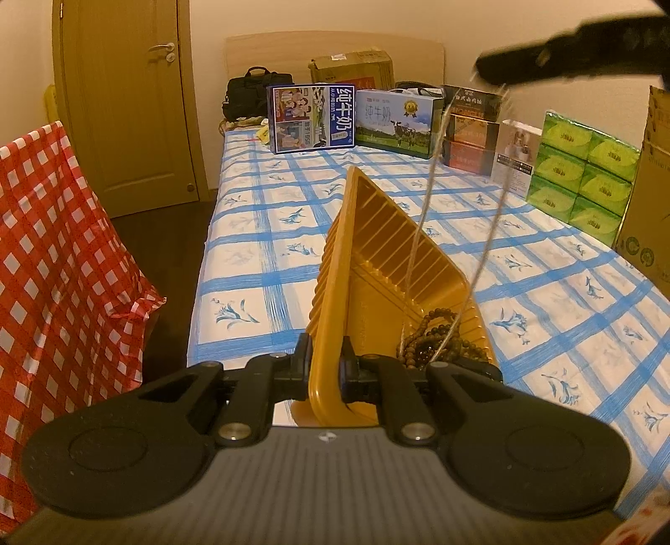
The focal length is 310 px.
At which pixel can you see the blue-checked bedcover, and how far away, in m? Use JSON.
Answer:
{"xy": [544, 293], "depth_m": 0.394}

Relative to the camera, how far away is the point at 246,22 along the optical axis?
1.333 metres

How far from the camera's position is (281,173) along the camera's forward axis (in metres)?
0.804

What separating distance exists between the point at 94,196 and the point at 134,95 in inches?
51.94

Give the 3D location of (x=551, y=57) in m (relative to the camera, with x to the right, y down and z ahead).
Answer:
(0.093, -0.086, 0.082)

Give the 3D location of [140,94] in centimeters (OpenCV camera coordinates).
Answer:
(-110.3, -101.0, 140.5)

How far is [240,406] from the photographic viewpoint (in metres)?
0.068

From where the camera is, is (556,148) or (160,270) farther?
(160,270)

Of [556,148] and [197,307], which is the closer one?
[197,307]

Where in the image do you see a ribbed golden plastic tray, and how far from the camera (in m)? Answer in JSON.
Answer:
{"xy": [377, 251], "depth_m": 0.343}

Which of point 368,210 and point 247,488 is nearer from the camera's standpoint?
point 247,488

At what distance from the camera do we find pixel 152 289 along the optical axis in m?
0.873

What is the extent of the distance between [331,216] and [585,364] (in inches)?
19.30

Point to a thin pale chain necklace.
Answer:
(423,218)

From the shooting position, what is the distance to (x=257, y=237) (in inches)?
20.28

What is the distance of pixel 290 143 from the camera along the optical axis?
962 mm

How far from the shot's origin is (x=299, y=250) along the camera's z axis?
0.485m

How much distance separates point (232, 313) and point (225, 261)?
0.373 ft

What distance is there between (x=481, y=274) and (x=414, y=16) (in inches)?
75.36

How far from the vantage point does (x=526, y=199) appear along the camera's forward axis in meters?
0.676
